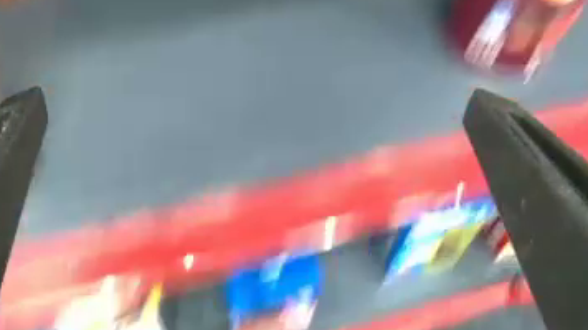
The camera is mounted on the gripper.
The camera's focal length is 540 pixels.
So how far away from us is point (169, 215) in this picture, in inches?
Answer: ~10.7 in
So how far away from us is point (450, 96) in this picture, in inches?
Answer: ~12.7 in
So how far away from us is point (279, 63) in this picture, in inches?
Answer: ~12.8 in
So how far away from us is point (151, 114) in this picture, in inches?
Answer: ~11.7 in
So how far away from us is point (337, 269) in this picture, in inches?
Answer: ~25.7 in
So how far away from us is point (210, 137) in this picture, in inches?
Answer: ~11.6 in
